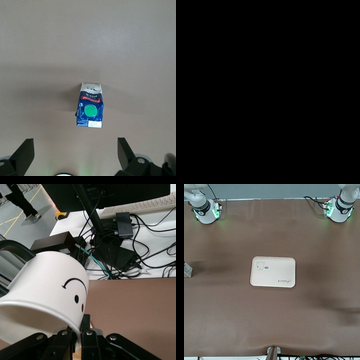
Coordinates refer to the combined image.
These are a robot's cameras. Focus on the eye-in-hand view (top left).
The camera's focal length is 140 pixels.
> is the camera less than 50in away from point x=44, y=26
yes
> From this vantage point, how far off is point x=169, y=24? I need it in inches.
20.4in
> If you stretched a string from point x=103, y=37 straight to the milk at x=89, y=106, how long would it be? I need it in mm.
282mm
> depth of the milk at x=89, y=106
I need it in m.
0.380m
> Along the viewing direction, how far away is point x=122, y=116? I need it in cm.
60.5cm
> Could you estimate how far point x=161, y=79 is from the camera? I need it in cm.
56.6cm
